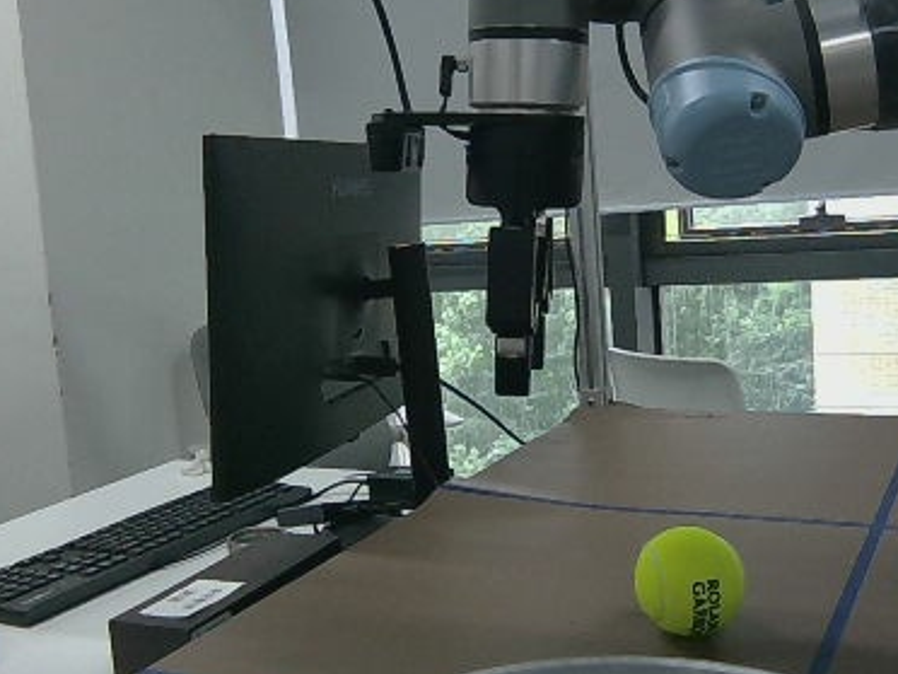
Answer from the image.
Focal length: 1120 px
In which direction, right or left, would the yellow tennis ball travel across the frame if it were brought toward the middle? left
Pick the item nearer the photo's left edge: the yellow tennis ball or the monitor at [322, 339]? the monitor
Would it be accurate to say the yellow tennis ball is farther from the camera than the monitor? no
